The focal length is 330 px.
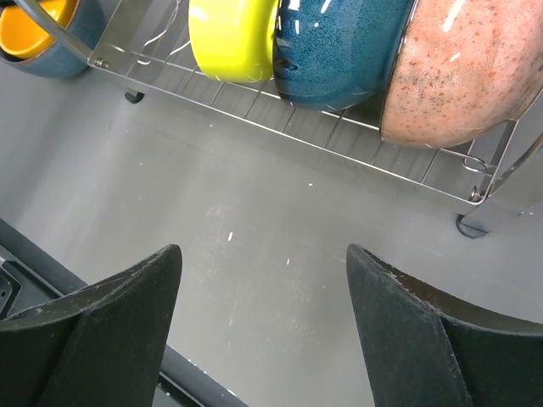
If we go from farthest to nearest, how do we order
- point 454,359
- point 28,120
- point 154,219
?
point 28,120, point 154,219, point 454,359

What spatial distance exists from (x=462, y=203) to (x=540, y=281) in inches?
3.90

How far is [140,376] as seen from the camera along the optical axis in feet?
0.331

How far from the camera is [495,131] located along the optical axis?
26.3cm

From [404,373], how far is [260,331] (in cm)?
21.4

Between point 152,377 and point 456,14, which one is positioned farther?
point 456,14

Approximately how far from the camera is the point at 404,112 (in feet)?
0.540

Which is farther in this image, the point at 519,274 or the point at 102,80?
the point at 102,80

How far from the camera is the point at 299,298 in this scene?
0.926 ft

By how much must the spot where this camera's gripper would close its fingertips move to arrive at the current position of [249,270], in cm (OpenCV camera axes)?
(-1.6, 3.8, 15.3)

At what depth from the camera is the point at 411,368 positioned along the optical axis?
82 mm

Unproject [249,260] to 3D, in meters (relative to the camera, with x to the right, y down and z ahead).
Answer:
(-0.020, 0.050, 0.304)

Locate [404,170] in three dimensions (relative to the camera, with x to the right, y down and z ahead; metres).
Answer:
(0.111, -0.030, 0.277)

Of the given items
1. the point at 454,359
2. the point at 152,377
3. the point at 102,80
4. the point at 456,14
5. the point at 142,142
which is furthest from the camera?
the point at 102,80

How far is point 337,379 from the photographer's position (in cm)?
25.8

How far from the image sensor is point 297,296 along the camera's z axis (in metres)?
0.283

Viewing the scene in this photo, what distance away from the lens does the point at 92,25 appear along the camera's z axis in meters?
0.381

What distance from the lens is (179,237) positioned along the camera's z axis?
0.333m

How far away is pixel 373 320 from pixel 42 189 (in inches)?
17.44

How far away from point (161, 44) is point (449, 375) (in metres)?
0.442

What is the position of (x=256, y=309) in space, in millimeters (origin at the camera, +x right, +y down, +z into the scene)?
(-13, 91, 291)

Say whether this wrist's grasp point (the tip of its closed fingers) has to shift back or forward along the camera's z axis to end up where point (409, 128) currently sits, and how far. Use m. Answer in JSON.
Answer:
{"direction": "forward", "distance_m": 0.024}

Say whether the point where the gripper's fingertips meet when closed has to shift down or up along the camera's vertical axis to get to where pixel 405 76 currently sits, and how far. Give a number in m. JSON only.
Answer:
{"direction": "up", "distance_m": 0.079}

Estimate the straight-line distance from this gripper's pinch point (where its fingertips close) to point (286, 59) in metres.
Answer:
0.112

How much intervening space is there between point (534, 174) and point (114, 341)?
0.180m

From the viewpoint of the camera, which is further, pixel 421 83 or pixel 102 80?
pixel 102 80

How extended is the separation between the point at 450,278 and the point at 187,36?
1.237 ft
